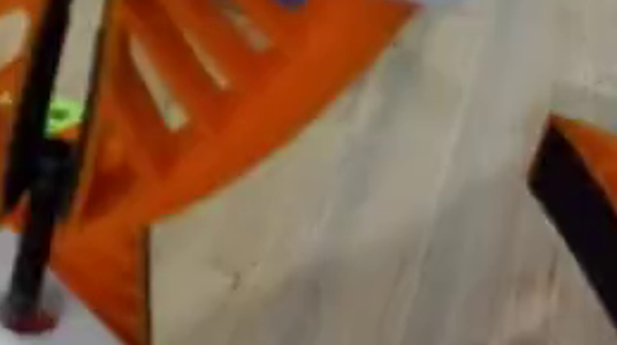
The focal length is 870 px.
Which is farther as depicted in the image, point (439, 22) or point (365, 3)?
point (439, 22)

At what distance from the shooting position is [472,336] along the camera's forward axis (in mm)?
383

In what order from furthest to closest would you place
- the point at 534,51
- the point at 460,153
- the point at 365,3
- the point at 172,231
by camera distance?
the point at 534,51 > the point at 460,153 > the point at 172,231 > the point at 365,3

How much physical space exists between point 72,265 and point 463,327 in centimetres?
26.8

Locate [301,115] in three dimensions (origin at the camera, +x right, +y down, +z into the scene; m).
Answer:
(-0.001, -0.009, 0.134)

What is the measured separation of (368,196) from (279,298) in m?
0.083

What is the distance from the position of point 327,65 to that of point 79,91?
36.2 cm

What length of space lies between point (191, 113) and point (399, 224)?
0.987ft

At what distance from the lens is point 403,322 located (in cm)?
38.2

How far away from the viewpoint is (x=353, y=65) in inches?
5.11

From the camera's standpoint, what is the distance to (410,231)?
42.5 centimetres

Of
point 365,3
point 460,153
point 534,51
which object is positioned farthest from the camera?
point 534,51

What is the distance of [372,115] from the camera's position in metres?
0.492

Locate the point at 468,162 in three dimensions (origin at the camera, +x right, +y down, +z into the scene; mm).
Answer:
(80, -6, 471)

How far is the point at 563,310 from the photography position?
1.326 ft

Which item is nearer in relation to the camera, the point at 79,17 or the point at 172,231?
the point at 172,231

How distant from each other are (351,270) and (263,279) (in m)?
0.040

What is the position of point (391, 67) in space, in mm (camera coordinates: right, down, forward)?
(48, -63, 531)

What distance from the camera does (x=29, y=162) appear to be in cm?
14.2

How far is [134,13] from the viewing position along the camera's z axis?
0.413 ft

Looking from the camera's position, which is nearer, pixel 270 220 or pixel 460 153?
pixel 270 220

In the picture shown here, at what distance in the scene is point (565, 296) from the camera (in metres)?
0.411

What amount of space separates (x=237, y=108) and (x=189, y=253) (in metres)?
0.265
